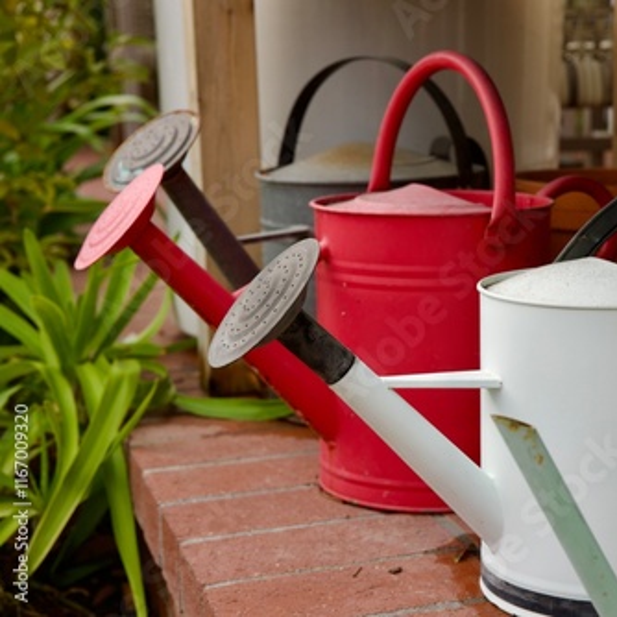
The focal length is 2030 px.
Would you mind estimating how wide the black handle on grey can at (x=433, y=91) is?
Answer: 0.18m
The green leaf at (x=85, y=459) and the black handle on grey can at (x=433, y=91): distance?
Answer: 0.47m
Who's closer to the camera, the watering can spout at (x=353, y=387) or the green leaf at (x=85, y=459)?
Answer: The watering can spout
